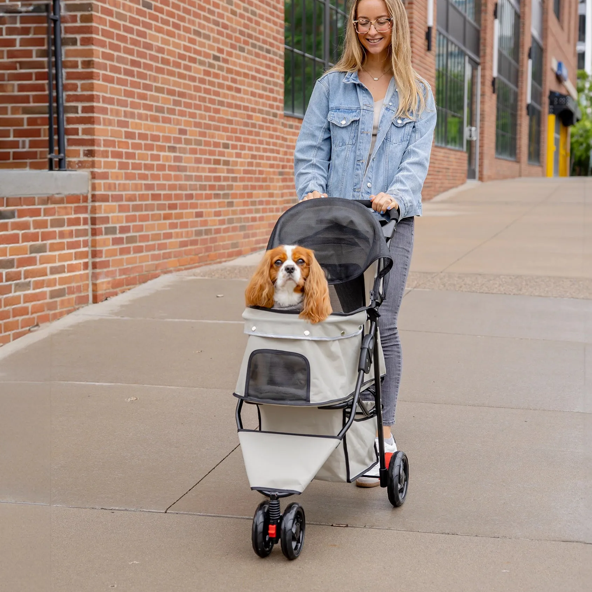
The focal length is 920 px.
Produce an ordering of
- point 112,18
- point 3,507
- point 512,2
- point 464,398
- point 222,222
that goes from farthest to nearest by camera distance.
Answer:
point 512,2 → point 222,222 → point 112,18 → point 464,398 → point 3,507

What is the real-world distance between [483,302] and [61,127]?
4002mm

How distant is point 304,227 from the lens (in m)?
3.79

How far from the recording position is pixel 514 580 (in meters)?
3.38

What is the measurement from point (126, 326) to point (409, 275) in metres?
3.47

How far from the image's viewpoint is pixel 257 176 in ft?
37.1

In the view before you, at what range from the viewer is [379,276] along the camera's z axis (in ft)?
12.2

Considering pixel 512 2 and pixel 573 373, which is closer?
pixel 573 373

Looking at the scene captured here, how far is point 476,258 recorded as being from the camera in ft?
36.7

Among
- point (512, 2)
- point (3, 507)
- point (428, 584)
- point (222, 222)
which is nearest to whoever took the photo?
point (428, 584)

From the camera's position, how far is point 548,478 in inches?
175

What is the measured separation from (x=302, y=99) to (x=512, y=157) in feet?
73.1

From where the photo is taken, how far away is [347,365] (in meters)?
3.54

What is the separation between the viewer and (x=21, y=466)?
4.65 metres

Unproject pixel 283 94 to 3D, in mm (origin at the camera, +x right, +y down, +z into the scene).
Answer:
(-168, -2618, 11939)

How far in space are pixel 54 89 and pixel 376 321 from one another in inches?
200

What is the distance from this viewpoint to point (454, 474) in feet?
14.9

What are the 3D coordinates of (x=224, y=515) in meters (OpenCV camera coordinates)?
(-0.31, 0.95, 4.03)

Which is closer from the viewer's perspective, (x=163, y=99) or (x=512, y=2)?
(x=163, y=99)

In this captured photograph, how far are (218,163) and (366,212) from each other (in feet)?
22.0

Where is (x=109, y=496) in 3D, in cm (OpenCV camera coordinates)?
(-85, 92, 426)

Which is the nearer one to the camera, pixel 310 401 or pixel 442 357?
pixel 310 401

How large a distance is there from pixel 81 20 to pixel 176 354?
3.07m
